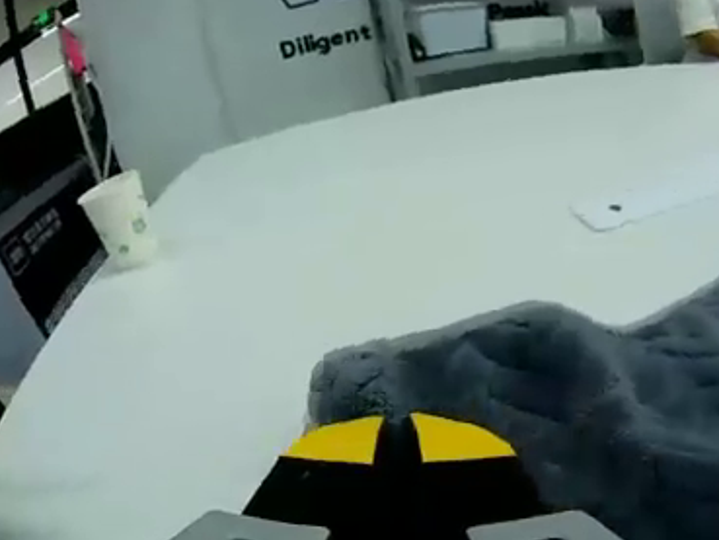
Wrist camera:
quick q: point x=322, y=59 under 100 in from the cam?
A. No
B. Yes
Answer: B
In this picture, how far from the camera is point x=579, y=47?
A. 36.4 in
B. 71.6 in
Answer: B
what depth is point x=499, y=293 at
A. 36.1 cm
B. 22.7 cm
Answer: B
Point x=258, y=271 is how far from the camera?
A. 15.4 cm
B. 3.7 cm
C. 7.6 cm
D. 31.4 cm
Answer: D
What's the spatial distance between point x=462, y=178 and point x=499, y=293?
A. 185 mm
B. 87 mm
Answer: A
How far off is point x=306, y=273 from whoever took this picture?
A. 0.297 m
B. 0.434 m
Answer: A
